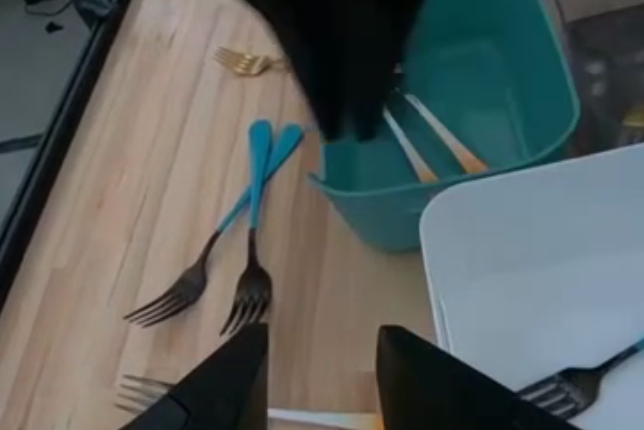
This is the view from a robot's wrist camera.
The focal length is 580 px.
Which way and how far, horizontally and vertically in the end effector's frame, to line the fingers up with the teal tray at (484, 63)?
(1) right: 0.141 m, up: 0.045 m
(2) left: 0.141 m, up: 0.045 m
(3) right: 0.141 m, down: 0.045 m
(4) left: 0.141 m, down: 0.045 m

(1) right: 0.141 m, up: 0.045 m

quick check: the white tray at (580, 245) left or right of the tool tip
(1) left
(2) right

(2) right

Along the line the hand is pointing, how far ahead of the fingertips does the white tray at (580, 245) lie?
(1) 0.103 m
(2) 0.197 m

(2) 0.197 m

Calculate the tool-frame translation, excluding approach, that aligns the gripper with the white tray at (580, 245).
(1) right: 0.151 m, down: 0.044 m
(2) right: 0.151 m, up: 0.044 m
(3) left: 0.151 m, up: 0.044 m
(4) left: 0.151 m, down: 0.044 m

(1) right: 0.151 m, down: 0.044 m

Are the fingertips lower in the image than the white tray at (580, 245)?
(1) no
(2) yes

(2) yes

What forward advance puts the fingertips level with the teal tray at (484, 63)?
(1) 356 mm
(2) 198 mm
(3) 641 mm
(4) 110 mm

(1) 356 mm

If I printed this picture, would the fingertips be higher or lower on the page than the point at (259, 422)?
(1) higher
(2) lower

(1) higher

